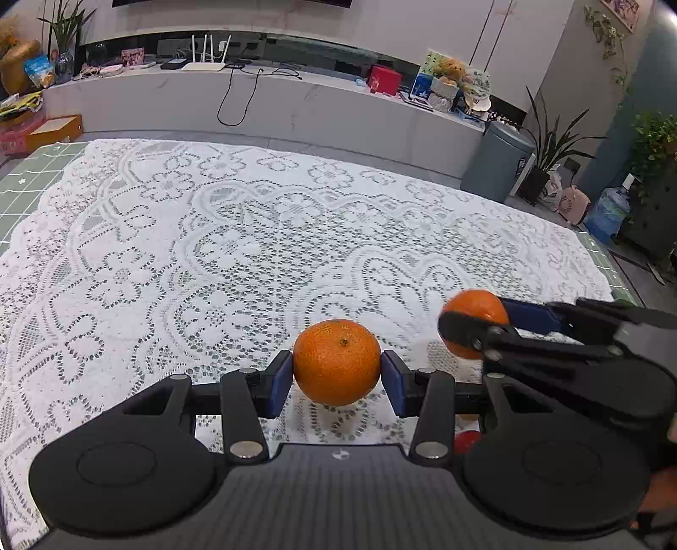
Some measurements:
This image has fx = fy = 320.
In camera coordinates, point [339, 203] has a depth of 0.36 m.
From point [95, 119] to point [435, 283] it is 1.79 m.
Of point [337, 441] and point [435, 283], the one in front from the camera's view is point [337, 441].
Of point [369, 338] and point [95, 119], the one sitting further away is point [95, 119].
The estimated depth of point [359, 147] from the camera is 1.42 m.
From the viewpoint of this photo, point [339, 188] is 0.38 m away.
